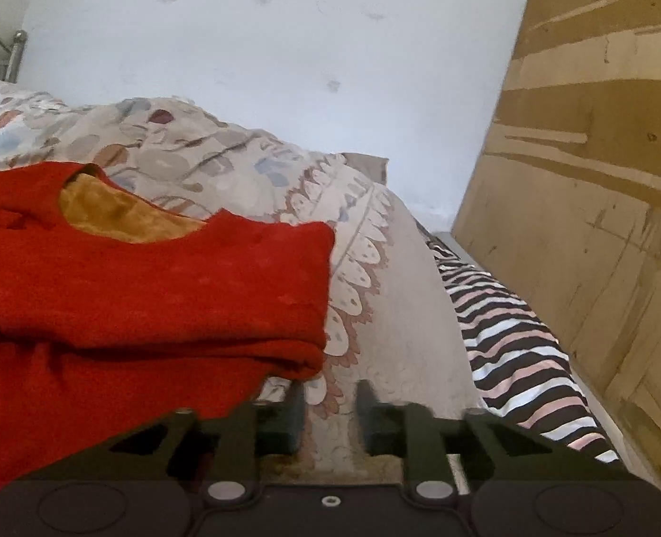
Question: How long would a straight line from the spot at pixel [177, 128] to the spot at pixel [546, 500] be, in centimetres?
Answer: 59 centimetres.

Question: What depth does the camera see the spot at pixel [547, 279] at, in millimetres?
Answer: 701 millimetres.

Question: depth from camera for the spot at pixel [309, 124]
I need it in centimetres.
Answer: 125 centimetres.

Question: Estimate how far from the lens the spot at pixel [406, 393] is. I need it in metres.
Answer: 0.21 metres.

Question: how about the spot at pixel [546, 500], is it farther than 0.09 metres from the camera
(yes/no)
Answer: No.

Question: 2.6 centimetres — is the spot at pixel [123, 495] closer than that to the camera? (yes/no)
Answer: No.

